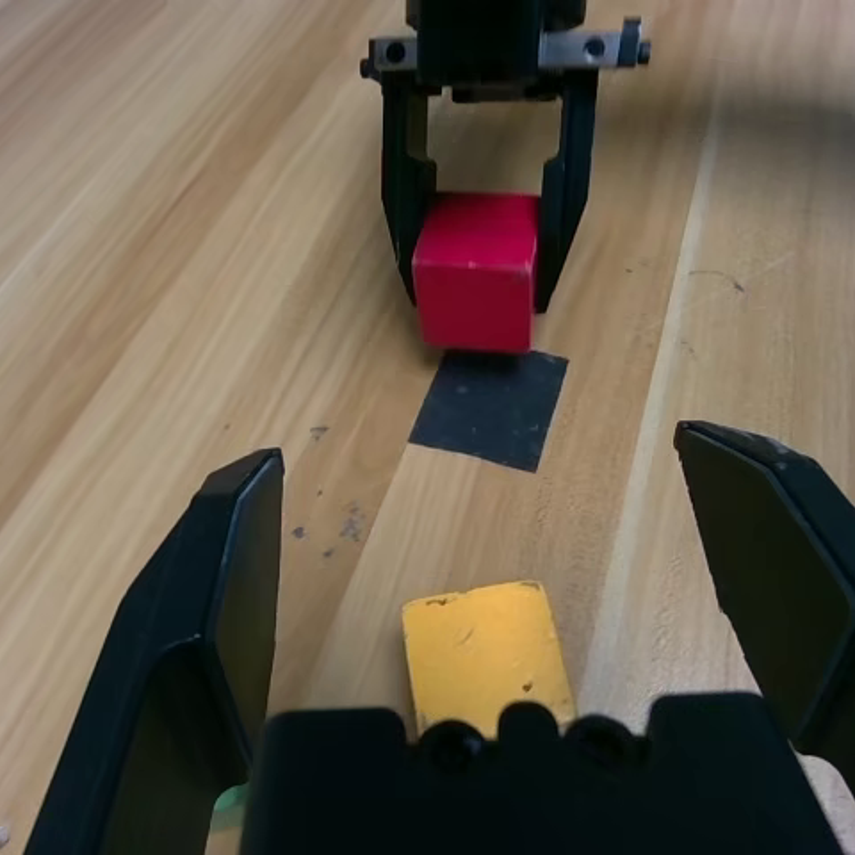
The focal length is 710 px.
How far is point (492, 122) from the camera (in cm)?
36.8
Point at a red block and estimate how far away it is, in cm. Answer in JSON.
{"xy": [474, 278], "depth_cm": 23.8}
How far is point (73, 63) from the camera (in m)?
0.447
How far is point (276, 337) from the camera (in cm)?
30.7
